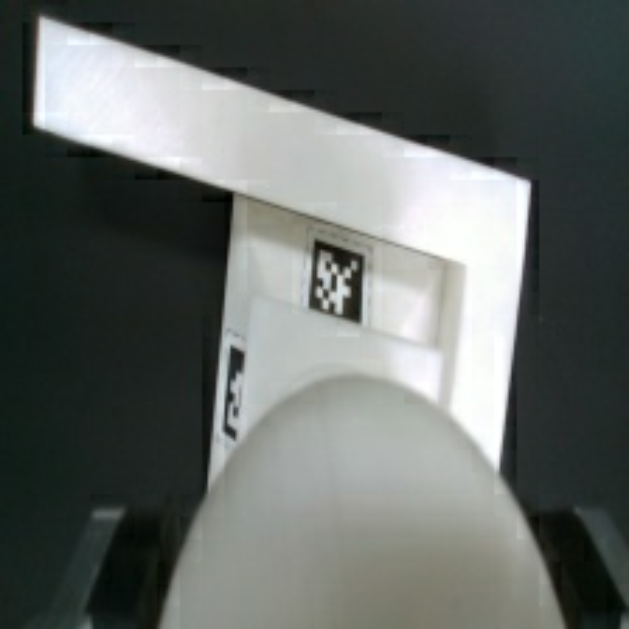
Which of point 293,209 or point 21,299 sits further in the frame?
point 21,299

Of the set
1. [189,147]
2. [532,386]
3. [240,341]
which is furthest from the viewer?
[532,386]

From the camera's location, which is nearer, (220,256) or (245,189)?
(245,189)

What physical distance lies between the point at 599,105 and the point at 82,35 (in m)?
0.20

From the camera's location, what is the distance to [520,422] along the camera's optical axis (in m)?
0.19

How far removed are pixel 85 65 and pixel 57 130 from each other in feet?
0.05

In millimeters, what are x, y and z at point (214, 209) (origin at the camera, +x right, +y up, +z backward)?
(-43, 23, -182)

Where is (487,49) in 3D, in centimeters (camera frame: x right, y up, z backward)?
(6.9, 6.0, -18.2)

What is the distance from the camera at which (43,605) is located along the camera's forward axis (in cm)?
18.8

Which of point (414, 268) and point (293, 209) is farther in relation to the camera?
point (414, 268)

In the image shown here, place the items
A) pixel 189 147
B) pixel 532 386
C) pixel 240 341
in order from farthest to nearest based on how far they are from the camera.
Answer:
1. pixel 532 386
2. pixel 240 341
3. pixel 189 147

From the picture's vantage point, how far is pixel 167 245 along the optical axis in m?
0.18

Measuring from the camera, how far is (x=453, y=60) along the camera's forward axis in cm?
18.2

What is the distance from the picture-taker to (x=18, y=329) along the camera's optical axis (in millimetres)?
181

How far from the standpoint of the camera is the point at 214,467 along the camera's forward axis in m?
0.18

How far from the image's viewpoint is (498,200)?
159 mm

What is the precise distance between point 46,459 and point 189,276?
7.4 cm

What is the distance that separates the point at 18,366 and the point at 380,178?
152 millimetres

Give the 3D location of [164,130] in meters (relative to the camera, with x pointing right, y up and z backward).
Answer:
(-0.052, 0.034, -0.149)

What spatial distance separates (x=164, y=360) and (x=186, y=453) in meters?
0.02

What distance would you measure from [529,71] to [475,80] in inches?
0.88

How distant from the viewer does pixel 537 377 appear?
7.51 inches

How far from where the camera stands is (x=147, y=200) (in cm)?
18.0
